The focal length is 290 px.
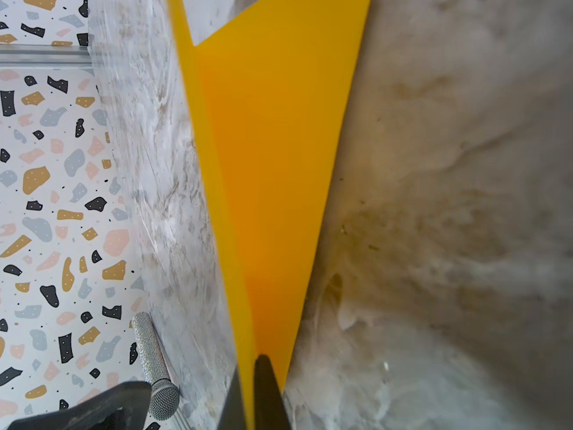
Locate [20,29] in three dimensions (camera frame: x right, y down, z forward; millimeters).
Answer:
(-528, -345, 517)

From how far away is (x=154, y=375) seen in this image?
0.492 metres

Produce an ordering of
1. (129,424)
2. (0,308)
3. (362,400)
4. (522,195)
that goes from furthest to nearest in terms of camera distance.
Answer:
(0,308)
(129,424)
(362,400)
(522,195)

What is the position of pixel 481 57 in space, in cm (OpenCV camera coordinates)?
(4.0, -3.1, 6.5)

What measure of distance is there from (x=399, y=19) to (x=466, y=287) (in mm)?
65

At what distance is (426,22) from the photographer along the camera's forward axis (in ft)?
0.235

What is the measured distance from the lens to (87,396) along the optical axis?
23.48 inches

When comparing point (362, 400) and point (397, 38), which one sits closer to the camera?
point (397, 38)

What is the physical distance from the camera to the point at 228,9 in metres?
0.135

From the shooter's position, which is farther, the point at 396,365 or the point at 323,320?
the point at 323,320

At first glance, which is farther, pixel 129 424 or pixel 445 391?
pixel 129 424

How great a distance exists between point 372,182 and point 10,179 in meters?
0.755

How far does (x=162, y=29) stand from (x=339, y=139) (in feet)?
0.629

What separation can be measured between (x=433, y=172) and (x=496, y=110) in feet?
0.058

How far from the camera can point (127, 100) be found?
362 mm

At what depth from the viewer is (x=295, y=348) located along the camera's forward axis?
151 millimetres

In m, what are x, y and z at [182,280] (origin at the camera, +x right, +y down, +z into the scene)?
(-0.116, 0.067, 0.316)

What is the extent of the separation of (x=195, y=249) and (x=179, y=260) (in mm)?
64

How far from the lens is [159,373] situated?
49.8 cm

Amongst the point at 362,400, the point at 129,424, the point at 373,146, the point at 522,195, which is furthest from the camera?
the point at 129,424

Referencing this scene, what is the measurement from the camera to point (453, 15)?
67 mm

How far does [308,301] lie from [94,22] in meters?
0.585

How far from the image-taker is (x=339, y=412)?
0.438 ft
